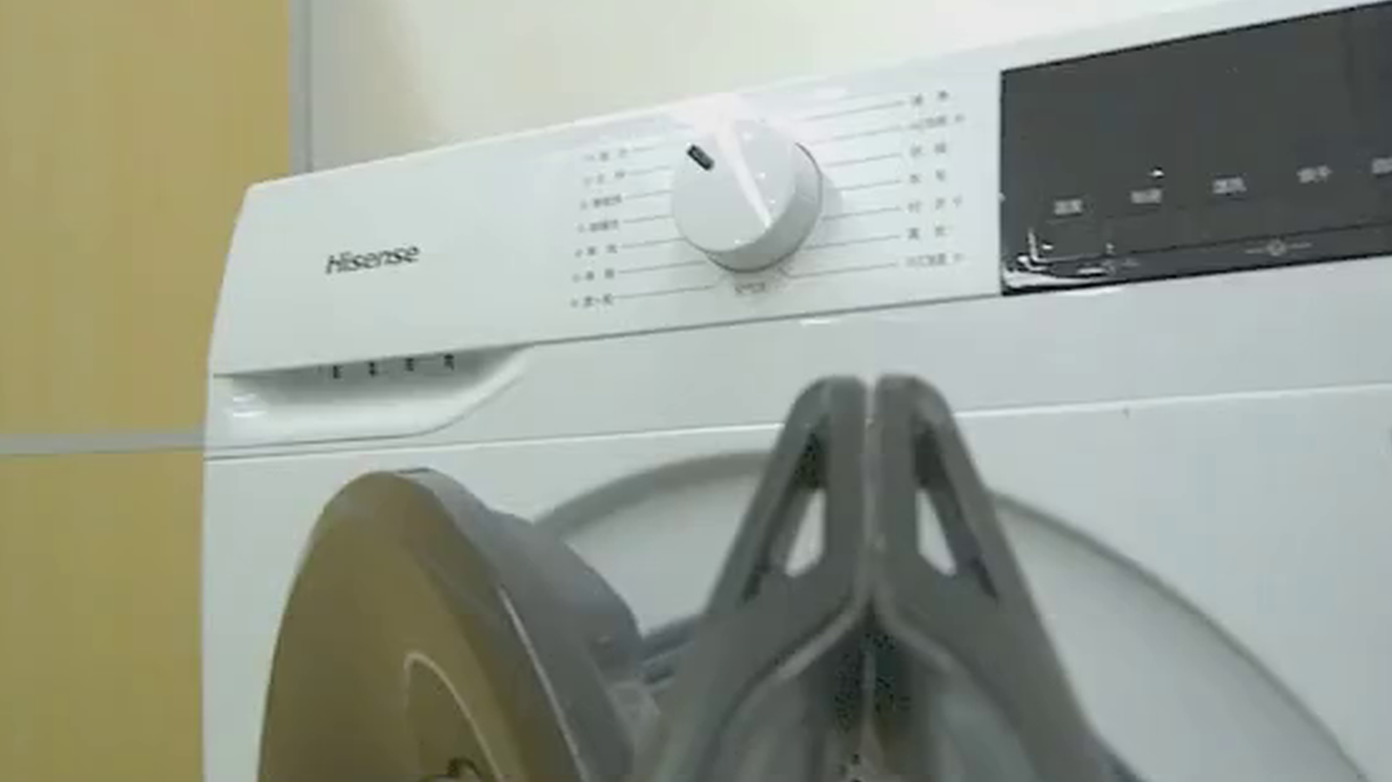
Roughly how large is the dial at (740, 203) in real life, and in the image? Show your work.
Real size ≈ 5.3 cm
Endpoints: (713, 258), (777, 131)
Size in the image = sqrt((777 - 713)^2 + (258 - 131)^2) = 142 px
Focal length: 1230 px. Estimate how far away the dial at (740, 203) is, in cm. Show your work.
Depth = focal length * real size / size in the image = 1230 * 5.3 / 142 = 45.9 cm
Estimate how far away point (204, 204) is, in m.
1.123
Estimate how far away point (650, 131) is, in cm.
49.4
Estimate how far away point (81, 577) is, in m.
1.020
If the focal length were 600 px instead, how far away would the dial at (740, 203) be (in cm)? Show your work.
Depth = focal length * real size / size in the image = 600 * 5.3 / 142 = 22.4 cm
